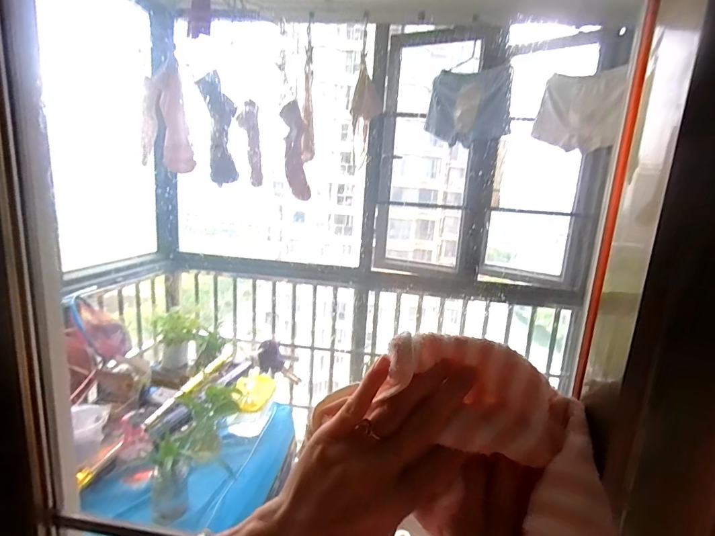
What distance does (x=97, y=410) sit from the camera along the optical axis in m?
0.95

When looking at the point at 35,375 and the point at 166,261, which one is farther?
the point at 166,261

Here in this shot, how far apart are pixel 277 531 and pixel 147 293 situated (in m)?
1.82

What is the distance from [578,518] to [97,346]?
1.55 metres

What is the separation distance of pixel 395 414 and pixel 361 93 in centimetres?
116.4

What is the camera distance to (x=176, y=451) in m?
0.83

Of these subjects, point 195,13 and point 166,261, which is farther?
point 166,261

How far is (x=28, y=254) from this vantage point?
32.1 cm

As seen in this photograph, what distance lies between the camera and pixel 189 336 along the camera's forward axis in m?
1.61

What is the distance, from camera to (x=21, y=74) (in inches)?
12.45

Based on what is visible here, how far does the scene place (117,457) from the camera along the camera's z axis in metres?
0.95

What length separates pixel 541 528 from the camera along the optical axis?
21.1 cm

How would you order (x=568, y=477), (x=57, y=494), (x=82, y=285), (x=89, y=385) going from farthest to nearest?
(x=82, y=285) > (x=89, y=385) > (x=57, y=494) > (x=568, y=477)

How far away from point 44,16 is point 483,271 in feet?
6.59

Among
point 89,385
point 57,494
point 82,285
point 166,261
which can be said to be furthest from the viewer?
point 166,261

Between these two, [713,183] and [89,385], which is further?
[89,385]

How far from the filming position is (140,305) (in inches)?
69.62

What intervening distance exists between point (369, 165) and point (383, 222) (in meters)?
0.34

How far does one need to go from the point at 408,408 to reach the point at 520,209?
5.835 ft

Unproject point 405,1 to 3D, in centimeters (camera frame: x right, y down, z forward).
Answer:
(18.5, -102.5, 145.8)

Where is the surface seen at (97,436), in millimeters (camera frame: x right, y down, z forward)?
(-656, 426, 955)

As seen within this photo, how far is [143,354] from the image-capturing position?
71.58 inches

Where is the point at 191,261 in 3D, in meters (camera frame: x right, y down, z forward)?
(-0.876, -0.034, 2.005)
